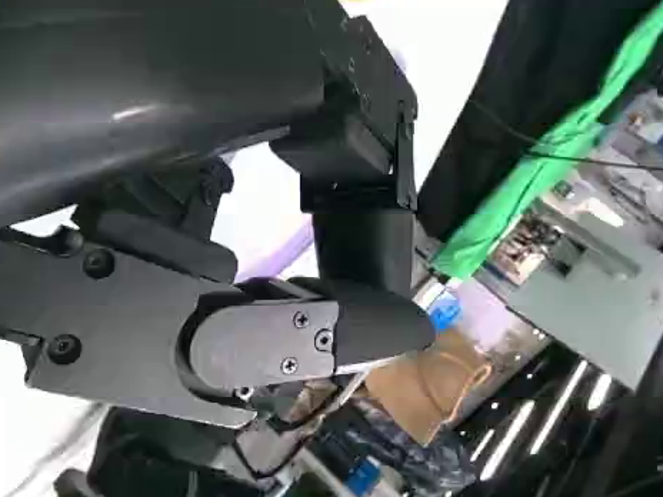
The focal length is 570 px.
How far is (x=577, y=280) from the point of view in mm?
1532

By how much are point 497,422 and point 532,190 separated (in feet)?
16.313

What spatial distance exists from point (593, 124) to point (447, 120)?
567 mm

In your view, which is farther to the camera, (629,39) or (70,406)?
(629,39)

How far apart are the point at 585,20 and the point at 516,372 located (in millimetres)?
5597

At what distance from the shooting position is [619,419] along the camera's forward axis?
163.90 inches

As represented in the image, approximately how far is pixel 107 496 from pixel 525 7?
0.740 metres

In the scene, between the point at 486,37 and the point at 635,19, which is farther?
the point at 635,19

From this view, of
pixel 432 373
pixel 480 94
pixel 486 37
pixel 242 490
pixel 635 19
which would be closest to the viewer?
pixel 242 490

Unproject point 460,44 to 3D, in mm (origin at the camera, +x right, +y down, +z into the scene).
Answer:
(117, -184, 510)

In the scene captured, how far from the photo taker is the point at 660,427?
3.903 metres

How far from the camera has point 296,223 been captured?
17.93 inches

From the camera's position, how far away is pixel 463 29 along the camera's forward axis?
1.589 feet

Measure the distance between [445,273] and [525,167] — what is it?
28.6 centimetres

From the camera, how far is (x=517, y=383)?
569.7cm

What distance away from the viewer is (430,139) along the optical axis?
2.117ft

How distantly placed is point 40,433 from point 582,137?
1043mm

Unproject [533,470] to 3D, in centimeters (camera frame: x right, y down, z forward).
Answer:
(172.8, 190.9, 473.8)

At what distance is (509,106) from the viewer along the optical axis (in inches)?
34.42

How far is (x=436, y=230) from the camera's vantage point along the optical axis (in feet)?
3.568

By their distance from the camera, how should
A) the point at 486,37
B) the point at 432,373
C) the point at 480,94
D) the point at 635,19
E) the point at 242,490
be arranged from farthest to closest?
the point at 432,373 → the point at 480,94 → the point at 635,19 → the point at 486,37 → the point at 242,490

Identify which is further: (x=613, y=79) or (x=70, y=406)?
(x=613, y=79)

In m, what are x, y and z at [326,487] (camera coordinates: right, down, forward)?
(-0.042, 2.023, 4.678)
